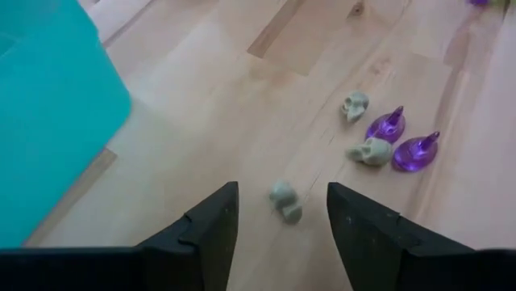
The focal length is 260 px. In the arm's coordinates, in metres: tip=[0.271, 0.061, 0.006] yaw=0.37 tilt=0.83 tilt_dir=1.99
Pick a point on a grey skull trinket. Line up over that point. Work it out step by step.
Grey skull trinket: pixel (285, 201)
Going straight down, the gripper lands at: (283, 204)
Error right in the picture ≈ 0.000 m
Error up in the picture ≈ 0.001 m
Picture right, in the arm's axes = (cos(yaw), sin(yaw)) = (cos(0.37), sin(0.37)) = (0.932, 0.362)
Picture up, in the arm's axes = (-sin(yaw), cos(yaw)) = (-0.362, 0.932)
Move = error right × picture right + error up × picture up = 0.000 × (0.932, 0.362) + 0.001 × (-0.362, 0.932) = (0.000, 0.001) m
New position = tip + move = (0.271, 0.061) + (0.000, 0.001) = (0.271, 0.062) m
Length of the move = √(0.000² + 0.001²) = 0.001 m
Lined up before moving (within 0.02 m)? 0.001 < 0.02, so yes
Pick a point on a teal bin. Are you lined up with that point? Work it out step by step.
Teal bin: pixel (48, 105)
Going straight down, the gripper lands at: (283, 204)
Error right in the picture ≈ -0.096 m
Error up in the picture ≈ 0.030 m
Picture right, in the arm's axes = (cos(yaw), sin(yaw)) = (cos(0.37), sin(0.37)) = (0.932, 0.362)
Picture up, in the arm's axes = (-sin(yaw), cos(yaw)) = (-0.362, 0.932)
Move = error right × picture right + error up × picture up = -0.096 × (0.932, 0.362) + 0.030 × (-0.362, 0.932) = (-0.100, -0.007) m
New position = tip + move = (0.271, 0.061) + (-0.100, -0.007) = (0.171, 0.054) m
Length of the move = √((-0.100)² + (-0.007)²) = 0.100 m
Lined up (within 0.02 m)? 0.100 ≥ 0.02, so no
